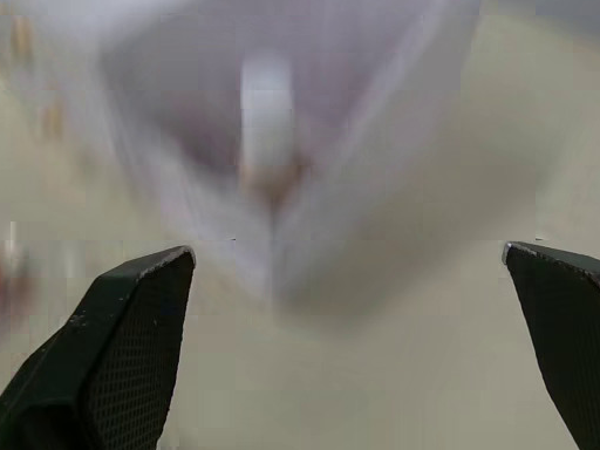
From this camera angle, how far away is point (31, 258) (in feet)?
0.917

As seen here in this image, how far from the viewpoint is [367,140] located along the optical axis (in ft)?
0.776

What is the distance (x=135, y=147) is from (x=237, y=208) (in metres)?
0.085

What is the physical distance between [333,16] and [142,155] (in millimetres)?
163

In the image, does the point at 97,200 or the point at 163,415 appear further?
the point at 97,200

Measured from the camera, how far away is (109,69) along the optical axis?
0.759ft

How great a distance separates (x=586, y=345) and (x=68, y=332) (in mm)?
78

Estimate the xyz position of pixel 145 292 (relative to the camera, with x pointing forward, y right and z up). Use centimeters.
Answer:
(7.5, -2.5, -1.1)

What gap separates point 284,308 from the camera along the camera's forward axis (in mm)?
266

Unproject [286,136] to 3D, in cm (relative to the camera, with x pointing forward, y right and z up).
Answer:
(22.5, -0.6, 4.3)

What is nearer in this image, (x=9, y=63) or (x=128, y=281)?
(x=128, y=281)

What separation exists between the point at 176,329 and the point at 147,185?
220 millimetres

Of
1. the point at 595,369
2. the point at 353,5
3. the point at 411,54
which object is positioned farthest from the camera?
the point at 353,5

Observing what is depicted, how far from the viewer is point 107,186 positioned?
32.2cm

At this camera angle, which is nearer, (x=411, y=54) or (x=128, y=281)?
(x=128, y=281)

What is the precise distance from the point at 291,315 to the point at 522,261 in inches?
7.14

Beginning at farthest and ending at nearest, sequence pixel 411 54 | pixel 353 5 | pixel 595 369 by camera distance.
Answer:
pixel 353 5, pixel 411 54, pixel 595 369

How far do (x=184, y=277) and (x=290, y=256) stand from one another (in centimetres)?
14.8

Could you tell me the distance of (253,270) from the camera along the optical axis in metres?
0.255

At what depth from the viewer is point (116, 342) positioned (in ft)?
0.210

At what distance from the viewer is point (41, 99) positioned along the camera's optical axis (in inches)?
12.28

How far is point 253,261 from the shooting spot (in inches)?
9.77

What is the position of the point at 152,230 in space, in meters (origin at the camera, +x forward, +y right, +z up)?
(0.300, -0.094, -0.003)
